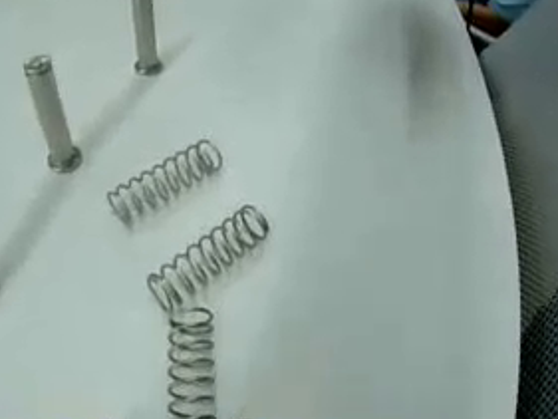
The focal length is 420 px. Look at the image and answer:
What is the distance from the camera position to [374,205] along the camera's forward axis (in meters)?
0.199

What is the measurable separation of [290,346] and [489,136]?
20.9 cm

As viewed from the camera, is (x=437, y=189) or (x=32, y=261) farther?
(x=437, y=189)

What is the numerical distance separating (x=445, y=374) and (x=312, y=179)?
4.20 inches

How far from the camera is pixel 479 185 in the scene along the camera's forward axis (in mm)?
227

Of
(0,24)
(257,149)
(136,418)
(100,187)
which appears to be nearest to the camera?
(136,418)

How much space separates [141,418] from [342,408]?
0.070 metres

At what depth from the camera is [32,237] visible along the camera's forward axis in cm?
15.5

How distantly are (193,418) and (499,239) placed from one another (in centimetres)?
17.5

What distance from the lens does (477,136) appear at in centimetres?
25.9

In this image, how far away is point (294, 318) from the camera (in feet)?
0.509

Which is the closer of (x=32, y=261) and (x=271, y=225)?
(x=32, y=261)

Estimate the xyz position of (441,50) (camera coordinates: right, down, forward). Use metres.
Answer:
(0.150, -0.138, 0.335)

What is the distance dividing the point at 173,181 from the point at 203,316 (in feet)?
0.222

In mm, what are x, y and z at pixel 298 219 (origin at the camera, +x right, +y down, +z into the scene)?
(9, 4, 186)

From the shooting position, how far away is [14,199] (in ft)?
0.542

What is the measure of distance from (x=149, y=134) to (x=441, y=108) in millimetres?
193

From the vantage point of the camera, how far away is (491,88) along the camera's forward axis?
328 millimetres

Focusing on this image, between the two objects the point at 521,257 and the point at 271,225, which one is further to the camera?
the point at 521,257

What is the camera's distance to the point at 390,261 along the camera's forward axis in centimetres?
18.0

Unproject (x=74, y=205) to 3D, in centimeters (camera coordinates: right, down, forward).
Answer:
(-8.9, -0.3, 16.9)

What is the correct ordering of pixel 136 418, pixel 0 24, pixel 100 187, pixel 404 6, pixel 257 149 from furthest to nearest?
pixel 404 6 > pixel 0 24 > pixel 257 149 > pixel 100 187 > pixel 136 418

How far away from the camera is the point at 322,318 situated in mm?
157
